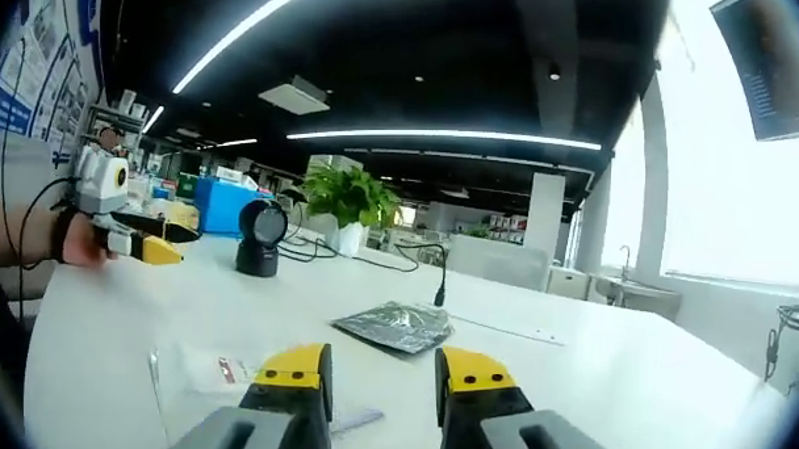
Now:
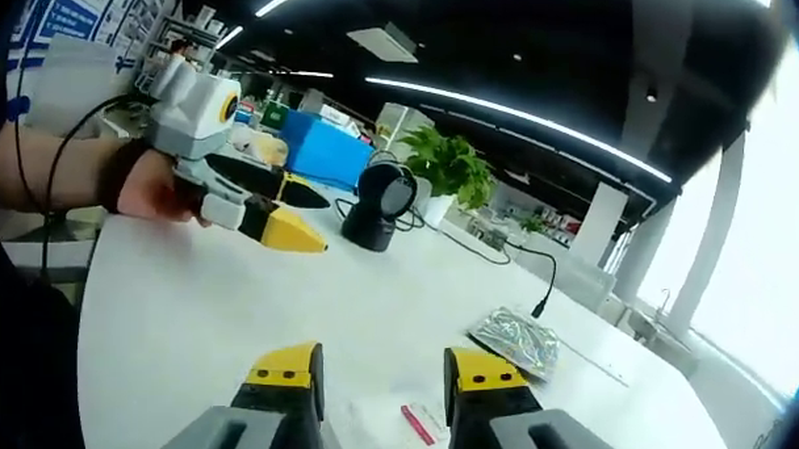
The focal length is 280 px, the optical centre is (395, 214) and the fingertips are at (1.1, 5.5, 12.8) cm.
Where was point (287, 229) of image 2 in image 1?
[156, 247]
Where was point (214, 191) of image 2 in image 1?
[113, 230]
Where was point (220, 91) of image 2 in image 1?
[111, 163]
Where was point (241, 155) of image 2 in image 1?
[139, 212]
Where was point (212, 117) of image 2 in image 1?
[109, 183]
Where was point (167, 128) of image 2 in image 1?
[85, 195]
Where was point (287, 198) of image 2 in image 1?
[168, 237]
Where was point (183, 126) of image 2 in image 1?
[94, 192]
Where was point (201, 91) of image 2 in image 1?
[102, 165]
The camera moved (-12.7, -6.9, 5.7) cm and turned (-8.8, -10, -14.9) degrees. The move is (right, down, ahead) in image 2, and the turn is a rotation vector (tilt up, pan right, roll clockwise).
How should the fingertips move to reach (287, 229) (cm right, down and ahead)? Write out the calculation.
Match in image 1: (156, 247)
Lens distortion: too large to triangulate
Estimated depth: about 18.6 cm
Right of the camera: about -7.7 cm
Down from the camera: about 1.0 cm
From the fingertips = (right, down, depth) - fingertips = (-7.7, 1.0, 18.6) - (1.1, 5.5, 12.8) = (-8.8, -4.5, 5.8) cm
Would closing now pinch that exact spot? no
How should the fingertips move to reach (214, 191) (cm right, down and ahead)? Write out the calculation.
Match in image 1: (113, 230)
Lens distortion: too large to triangulate
Estimated depth: about 16.0 cm
Right of the camera: about -12.3 cm
Down from the camera: about -1.6 cm
From the fingertips = (right, down, depth) - fingertips = (-12.3, -1.6, 16.0) - (1.1, 5.5, 12.8) = (-13.4, -7.1, 3.2) cm
Would closing now pinch that exact spot? no
